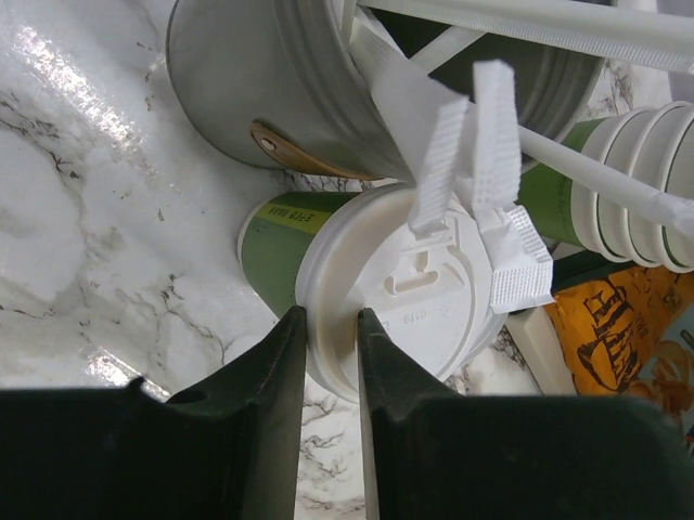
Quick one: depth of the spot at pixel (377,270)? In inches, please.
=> approx. 5.7 inches
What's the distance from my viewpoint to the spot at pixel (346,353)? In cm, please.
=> approx. 14.8 centimetres
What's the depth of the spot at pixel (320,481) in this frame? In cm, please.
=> approx. 30.9 centimetres
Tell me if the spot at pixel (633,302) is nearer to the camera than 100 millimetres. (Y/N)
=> N
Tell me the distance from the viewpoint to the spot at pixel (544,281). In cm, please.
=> approx. 8.7 centimetres
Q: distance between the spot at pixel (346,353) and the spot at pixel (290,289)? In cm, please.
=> approx. 3.6 centimetres
